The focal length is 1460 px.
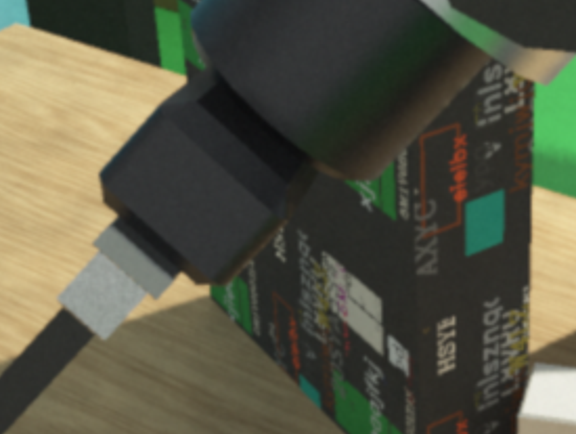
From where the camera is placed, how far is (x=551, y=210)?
0.835 m

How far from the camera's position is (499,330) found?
608mm

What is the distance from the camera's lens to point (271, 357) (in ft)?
2.404

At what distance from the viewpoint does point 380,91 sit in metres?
0.304

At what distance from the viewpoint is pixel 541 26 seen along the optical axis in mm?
278

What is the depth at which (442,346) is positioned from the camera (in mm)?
594

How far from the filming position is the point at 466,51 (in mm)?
305

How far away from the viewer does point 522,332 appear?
2.021 ft

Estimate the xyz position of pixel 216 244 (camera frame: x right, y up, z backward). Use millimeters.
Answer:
(-14, -5, -297)

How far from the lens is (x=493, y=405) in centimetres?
62.7
